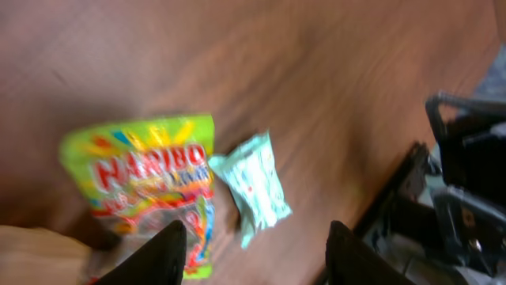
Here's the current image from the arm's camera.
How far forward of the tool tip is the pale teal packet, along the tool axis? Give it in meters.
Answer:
around 0.157 m
